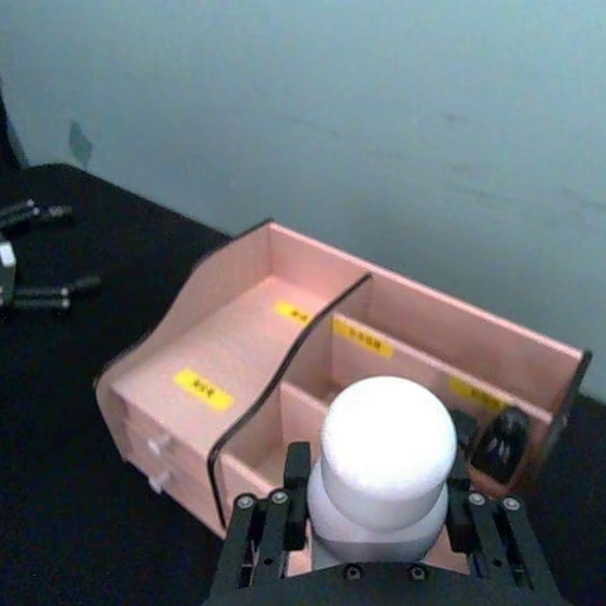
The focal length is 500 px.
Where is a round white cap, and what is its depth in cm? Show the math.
Position in the image: (386, 434)
Edges: (354, 520), (414, 383)
Apparent size = sqrt((414 - 354)**2 + (520 - 383)**2) = 150 px
Real size ~ 3.7 cm
Distance from the camera = focal length * real size / apparent size = 500 * 3.7 / 150 = 12.3 cm
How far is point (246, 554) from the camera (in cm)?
12.0
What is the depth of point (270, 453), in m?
0.356
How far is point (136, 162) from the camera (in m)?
0.717
